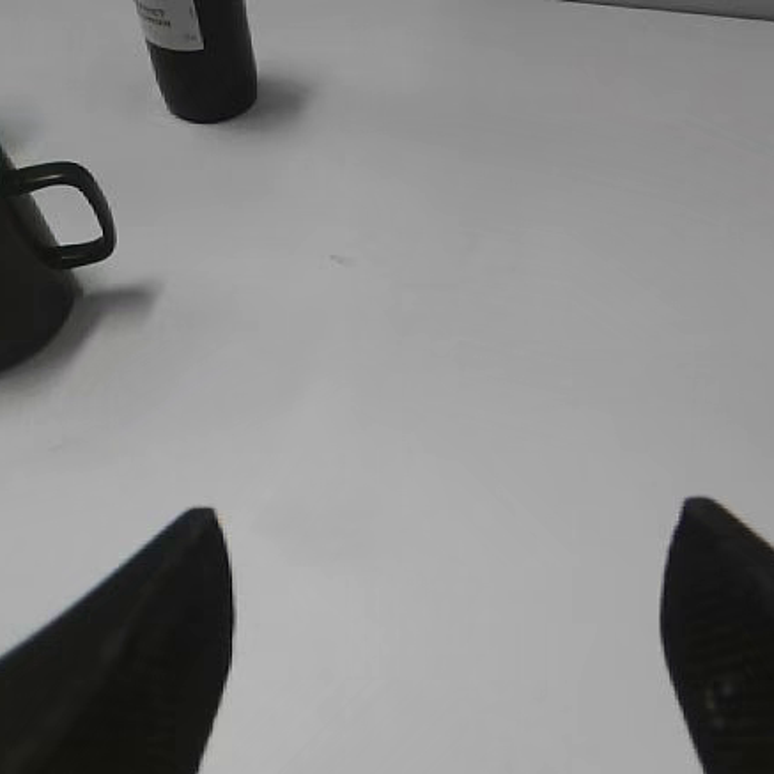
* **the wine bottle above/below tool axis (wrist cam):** up 46 millimetres
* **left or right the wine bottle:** left
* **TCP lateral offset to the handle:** left 178 millimetres
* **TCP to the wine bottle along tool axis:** 426 millimetres
